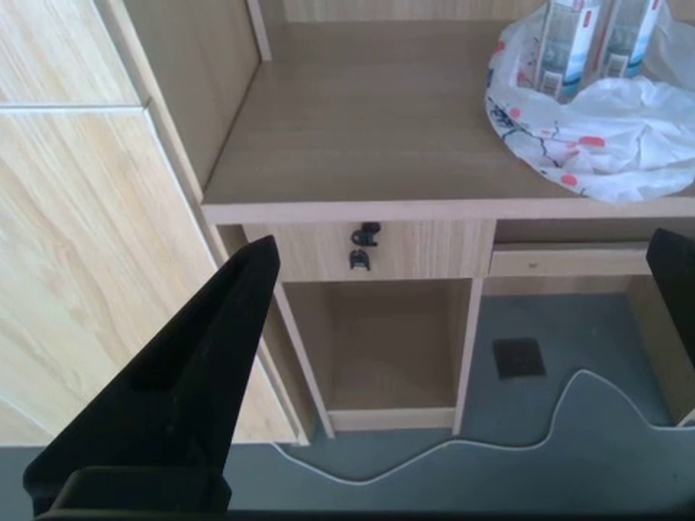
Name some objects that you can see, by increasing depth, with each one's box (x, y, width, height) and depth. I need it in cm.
1. clear plastic bottle: [534, 0, 68, 103], 50.5 cm
2. black drawer knob: [350, 223, 31, 24], 53.3 cm
3. black drawer knob: [349, 249, 22, 22], 55.2 cm
4. wooden drawer: [245, 220, 250, 62], 56.5 cm

